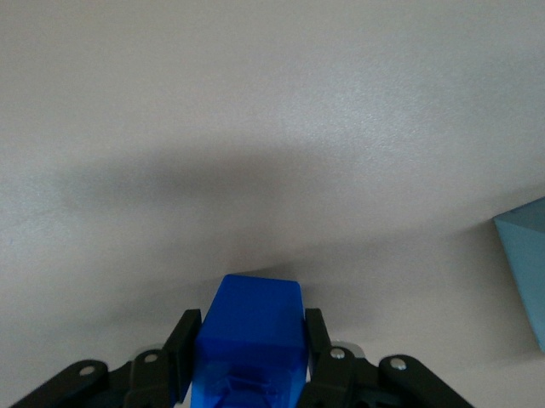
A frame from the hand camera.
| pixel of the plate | Not in frame |
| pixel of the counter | 273,127 |
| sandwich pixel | No sandwich in this image |
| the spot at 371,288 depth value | 19 cm |
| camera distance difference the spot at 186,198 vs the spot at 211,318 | 5 cm |
